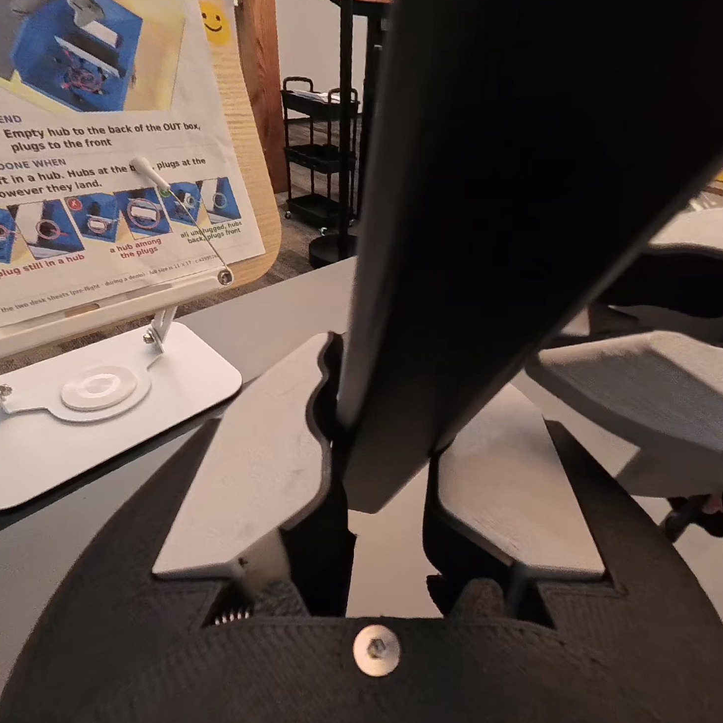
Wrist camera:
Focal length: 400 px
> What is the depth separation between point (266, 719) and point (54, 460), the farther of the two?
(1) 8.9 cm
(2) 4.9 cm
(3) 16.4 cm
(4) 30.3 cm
(4) 30.3 cm
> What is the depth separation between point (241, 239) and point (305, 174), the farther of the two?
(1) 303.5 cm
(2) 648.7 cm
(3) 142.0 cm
(1) 303.5 cm
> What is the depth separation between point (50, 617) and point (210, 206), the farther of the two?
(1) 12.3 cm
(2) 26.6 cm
(2) 26.6 cm
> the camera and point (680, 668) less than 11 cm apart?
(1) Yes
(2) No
(1) Yes
